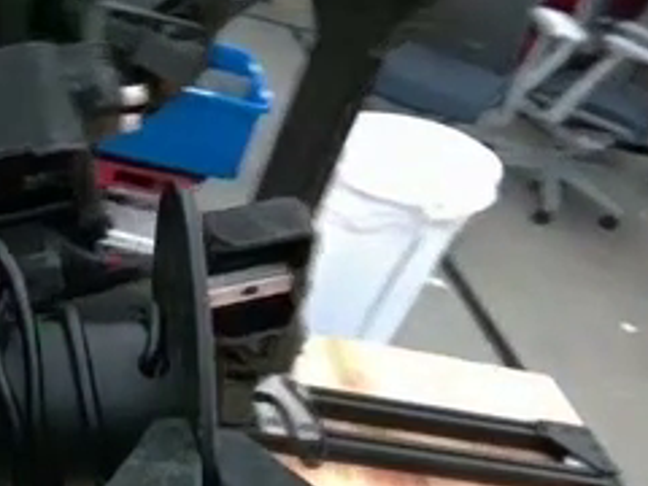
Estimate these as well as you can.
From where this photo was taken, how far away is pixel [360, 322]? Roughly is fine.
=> It's roughly 211 cm from the lens.
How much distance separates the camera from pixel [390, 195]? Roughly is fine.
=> I'd say 186 cm.
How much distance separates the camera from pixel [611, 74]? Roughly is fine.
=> It's roughly 377 cm from the lens.
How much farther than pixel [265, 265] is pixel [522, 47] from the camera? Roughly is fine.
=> Pixel [522, 47] is farther by 284 cm.
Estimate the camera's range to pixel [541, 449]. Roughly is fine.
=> Maybe 86 cm.
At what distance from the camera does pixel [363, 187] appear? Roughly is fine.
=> Around 184 cm.
